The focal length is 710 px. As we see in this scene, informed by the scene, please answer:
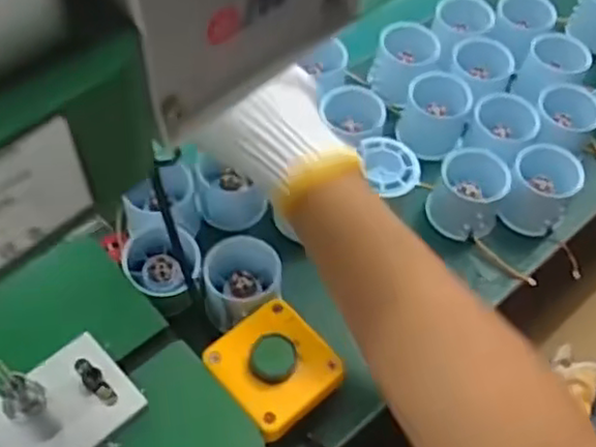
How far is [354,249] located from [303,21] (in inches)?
7.58

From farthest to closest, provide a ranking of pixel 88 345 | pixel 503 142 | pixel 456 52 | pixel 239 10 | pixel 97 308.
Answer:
pixel 456 52 > pixel 503 142 > pixel 97 308 > pixel 88 345 > pixel 239 10

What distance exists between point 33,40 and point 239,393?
0.303 metres

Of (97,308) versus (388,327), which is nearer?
(388,327)

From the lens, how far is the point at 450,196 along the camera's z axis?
1.793 ft

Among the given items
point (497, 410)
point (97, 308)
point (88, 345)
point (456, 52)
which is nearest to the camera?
point (497, 410)

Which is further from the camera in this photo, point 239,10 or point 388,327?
point 388,327

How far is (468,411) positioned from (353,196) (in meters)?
0.135

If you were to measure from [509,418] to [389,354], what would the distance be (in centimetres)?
7.3

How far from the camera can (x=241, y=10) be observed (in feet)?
0.655

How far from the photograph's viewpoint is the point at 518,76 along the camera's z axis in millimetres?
645

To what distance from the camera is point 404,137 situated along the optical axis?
610 millimetres

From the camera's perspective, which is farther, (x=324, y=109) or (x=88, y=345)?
(x=324, y=109)

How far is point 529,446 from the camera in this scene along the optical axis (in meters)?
0.368

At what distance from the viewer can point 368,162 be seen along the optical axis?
1.787ft

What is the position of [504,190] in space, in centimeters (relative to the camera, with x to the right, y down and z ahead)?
(15.7, -2.4, 53.8)

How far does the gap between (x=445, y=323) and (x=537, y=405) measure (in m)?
0.064

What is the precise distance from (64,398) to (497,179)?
0.349 meters

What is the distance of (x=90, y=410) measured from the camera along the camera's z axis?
1.295 feet

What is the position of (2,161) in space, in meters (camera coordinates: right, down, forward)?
(-0.062, -0.013, 0.150)

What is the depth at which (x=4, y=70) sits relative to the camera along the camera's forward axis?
0.505 ft

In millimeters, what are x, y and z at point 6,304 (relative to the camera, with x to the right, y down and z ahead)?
(-188, 53, 457)

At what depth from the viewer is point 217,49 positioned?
7.92 inches
